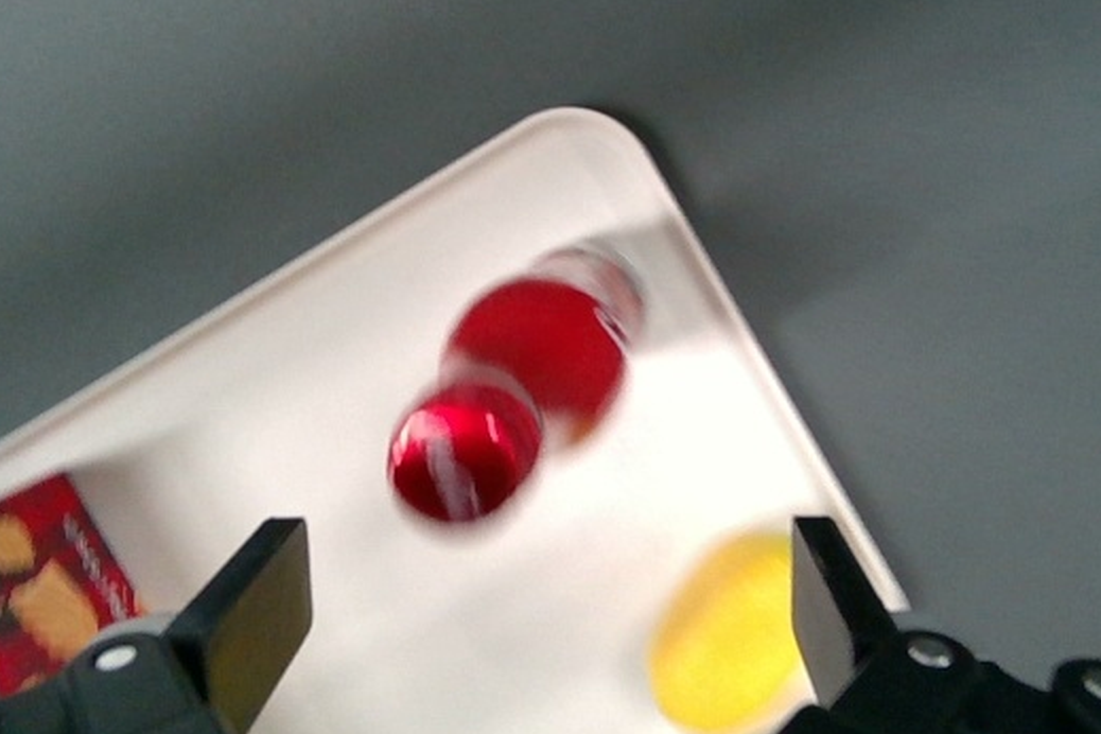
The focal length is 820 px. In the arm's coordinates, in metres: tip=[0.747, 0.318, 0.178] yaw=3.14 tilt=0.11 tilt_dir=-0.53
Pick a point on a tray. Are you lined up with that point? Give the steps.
Tray: at (491, 641)
Where the gripper would land: (586, 418)
Offset right in the image: about -0.055 m
Offset up in the image: about -0.127 m
Image right, in the arm's axes = (cos(yaw), sin(yaw)) = (cos(3.14), sin(3.14)) = (-1.000, 0.002)
Image up, in the arm's axes = (-sin(yaw), cos(yaw)) = (-0.002, -1.000)
Move = offset right * image right + offset up * image up = -0.055 * (-1.000, 0.002) + (-0.127) * (-0.002, -1.000) = (0.055, 0.127) m
Goal = tip + move = (0.747, 0.318) + (0.055, 0.127) = (0.802, 0.445) m
Length of the move = sqrt(0.055^2 + 0.127^2) = 0.138 m
Lined up (within 0.02 m)? 0.138 >= 0.02, so no
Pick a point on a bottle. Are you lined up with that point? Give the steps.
Bottle: at (533, 355)
Where the gripper would land: (586, 418)
Offset right in the image: about -0.013 m
Offset up in the image: about 0.020 m
Image right, in the arm's axes = (cos(yaw), sin(yaw)) = (cos(3.14), sin(3.14)) = (-1.000, 0.002)
Image up, in the arm's axes = (-sin(yaw), cos(yaw)) = (-0.002, -1.000)
Move = offset right * image right + offset up * image up = -0.013 * (-1.000, 0.002) + 0.020 * (-0.002, -1.000) = (0.013, -0.020) m
Goal = tip + move = (0.747, 0.318) + (0.013, -0.020) = (0.760, 0.298) m
Length of the move = sqrt(0.013^2 + (-0.020)^2) = 0.024 m
Lined up (within 0.02 m)? 0.024 >= 0.02, so no
